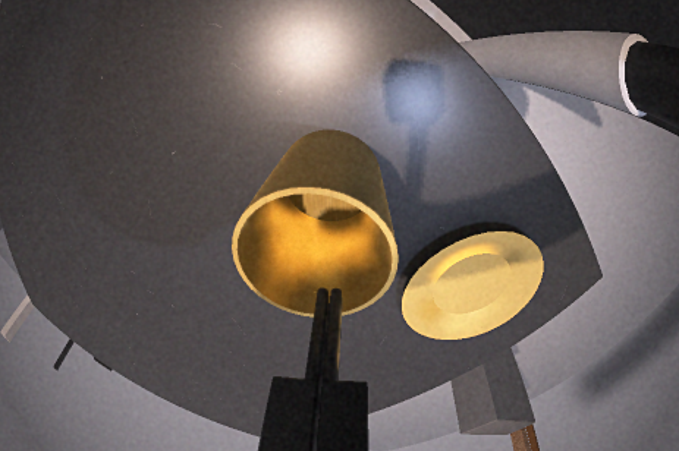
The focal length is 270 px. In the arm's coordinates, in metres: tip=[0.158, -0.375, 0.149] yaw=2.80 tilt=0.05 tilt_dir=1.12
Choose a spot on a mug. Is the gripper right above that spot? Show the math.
Mug: at (318, 227)
Spot straight below the gripper: (340, 196)
Offset right in the image: about -0.018 m
Offset up in the image: about -0.026 m
Image right, in the arm's axes = (cos(yaw), sin(yaw)) = (cos(2.80), sin(2.80)) = (-0.942, 0.335)
Image up, in the arm's axes = (-sin(yaw), cos(yaw)) = (-0.335, -0.942)
Move = offset right * image right + offset up * image up = -0.018 * (-0.942, 0.335) + (-0.026) * (-0.335, -0.942) = (0.026, 0.018) m
New position = tip + move = (0.158, -0.375) + (0.026, 0.018) = (0.184, -0.357) m
Length of the move = sqrt(0.026^2 + 0.018^2) = 0.032 m
Lined up (within 0.02 m)? 0.032 >= 0.02, so no
